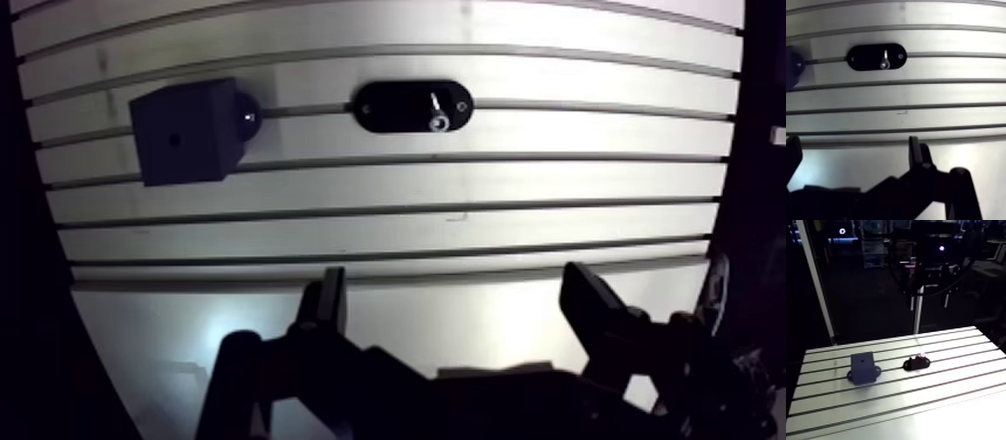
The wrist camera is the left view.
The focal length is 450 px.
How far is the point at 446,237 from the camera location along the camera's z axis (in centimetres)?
44.3

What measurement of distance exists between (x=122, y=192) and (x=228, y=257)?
137 mm

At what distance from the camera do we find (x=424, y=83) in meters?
0.372

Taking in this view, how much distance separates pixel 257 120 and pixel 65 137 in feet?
0.756

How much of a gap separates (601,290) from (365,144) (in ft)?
0.962

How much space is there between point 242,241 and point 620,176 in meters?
0.395

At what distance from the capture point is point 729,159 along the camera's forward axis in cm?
44.5

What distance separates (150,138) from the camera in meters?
0.325

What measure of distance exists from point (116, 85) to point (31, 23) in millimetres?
138

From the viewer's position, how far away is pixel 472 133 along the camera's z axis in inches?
15.67

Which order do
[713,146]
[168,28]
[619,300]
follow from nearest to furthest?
[619,300]
[168,28]
[713,146]

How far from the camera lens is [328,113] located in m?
0.392

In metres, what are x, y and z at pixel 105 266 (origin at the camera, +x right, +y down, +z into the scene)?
(-0.318, 0.049, 0.459)

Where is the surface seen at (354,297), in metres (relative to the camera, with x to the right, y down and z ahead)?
(-0.022, 0.076, 0.461)

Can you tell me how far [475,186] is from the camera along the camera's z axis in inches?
16.50

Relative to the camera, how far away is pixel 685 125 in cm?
38.9

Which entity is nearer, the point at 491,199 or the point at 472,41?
the point at 472,41

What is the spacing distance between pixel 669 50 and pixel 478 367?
41.4cm

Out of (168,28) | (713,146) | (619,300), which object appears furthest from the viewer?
(713,146)

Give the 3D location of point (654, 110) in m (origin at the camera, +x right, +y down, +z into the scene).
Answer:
(0.287, -0.118, 0.388)

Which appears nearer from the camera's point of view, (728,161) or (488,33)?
(488,33)

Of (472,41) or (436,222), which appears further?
(436,222)

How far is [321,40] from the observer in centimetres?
36.1
